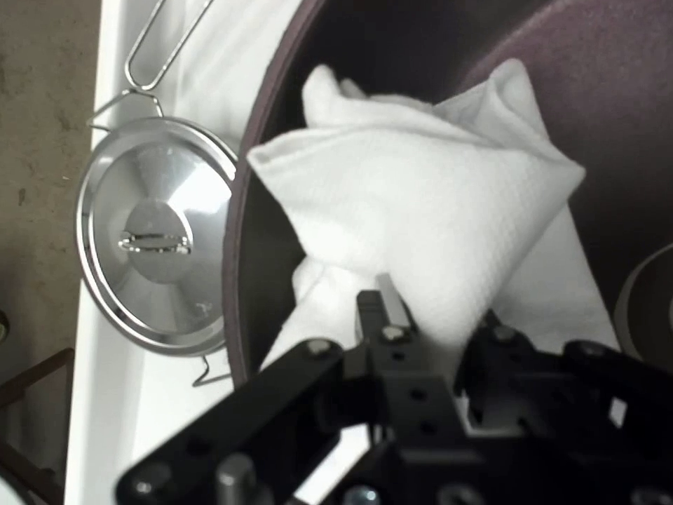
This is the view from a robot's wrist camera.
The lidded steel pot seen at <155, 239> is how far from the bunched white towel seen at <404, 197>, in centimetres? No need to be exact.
12

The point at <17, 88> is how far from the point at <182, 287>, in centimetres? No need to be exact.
157

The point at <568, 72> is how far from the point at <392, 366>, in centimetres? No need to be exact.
12

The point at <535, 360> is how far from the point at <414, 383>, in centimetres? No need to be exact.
3

